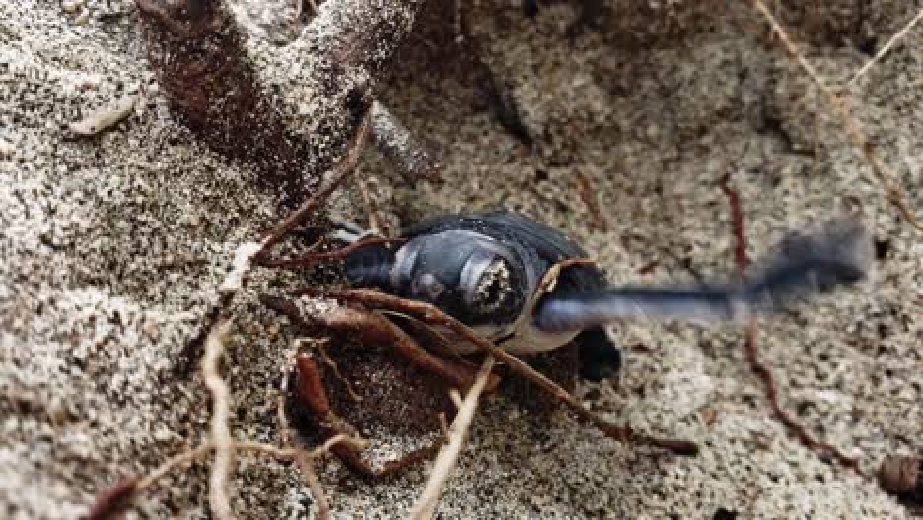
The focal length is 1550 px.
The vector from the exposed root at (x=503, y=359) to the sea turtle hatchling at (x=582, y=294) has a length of 12 millimeters.
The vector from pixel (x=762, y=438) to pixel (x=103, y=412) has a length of 83 millimeters.
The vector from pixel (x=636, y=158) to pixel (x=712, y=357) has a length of 31 millimeters.
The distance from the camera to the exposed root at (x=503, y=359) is 168 millimeters.
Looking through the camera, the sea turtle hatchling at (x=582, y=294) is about 164 millimeters away.
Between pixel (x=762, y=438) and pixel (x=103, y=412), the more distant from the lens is pixel (x=762, y=438).
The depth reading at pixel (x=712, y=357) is 199 millimeters.
